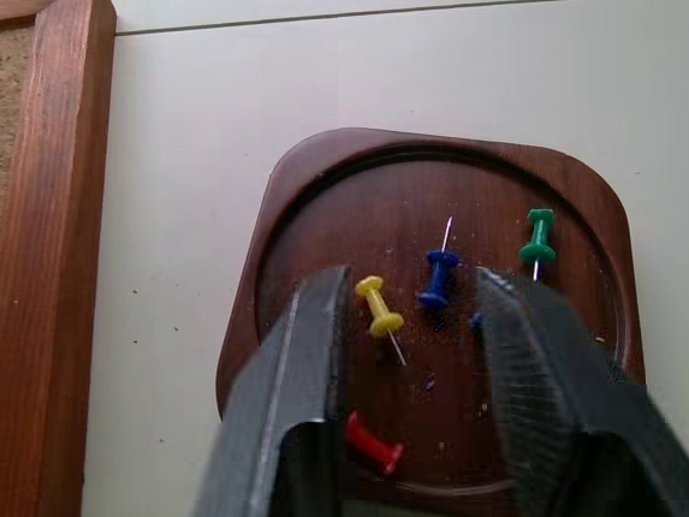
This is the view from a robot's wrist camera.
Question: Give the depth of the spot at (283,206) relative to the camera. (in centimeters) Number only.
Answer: 12.7

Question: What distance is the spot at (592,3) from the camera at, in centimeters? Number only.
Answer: 18.1

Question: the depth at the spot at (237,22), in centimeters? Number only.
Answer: 17.4

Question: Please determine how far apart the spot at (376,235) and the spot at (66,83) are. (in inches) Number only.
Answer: 4.2

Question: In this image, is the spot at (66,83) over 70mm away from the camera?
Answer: yes

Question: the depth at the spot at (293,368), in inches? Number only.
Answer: 2.8

